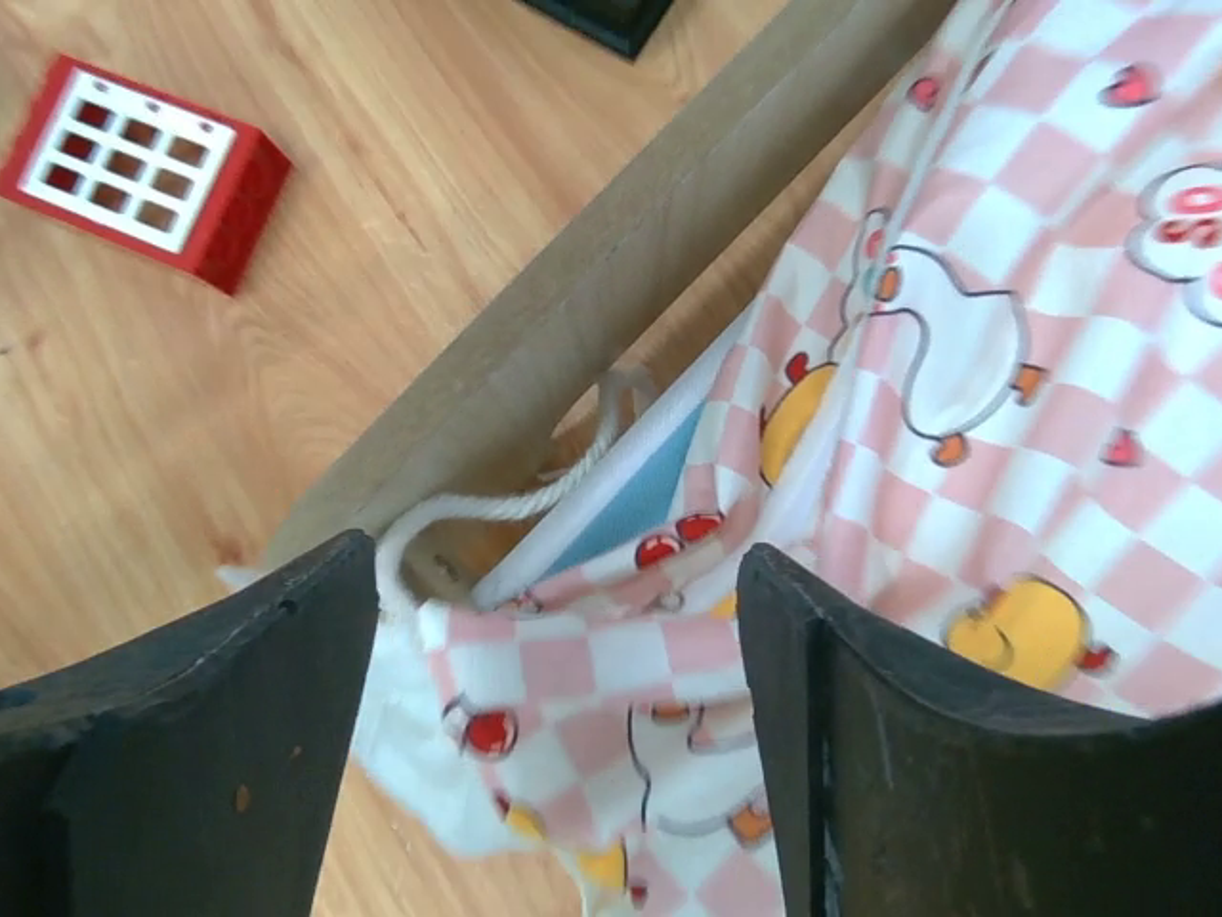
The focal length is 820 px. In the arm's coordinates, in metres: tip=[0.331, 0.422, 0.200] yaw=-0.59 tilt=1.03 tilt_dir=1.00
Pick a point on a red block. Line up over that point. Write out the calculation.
Red block: at (147, 170)
Where the gripper would land: (577, 560)
Offset right in the image ~ -0.175 m
Offset up in the image ~ 0.156 m
Image right, in the arm's axes = (cos(yaw), sin(yaw)) = (cos(-0.59), sin(-0.59)) = (0.831, -0.556)
Image up, in the arm's axes = (-sin(yaw), cos(yaw)) = (0.556, 0.831)
Move = offset right * image right + offset up * image up = -0.175 * (0.831, -0.556) + 0.156 * (0.556, 0.831) = (-0.059, 0.227) m
New position = tip + move = (0.331, 0.422) + (-0.059, 0.227) = (0.272, 0.649) m
Length of the move = sqrt((-0.059)**2 + 0.227**2) = 0.235 m
Lined up already (within 0.02 m)? 0.235 >= 0.02, so no
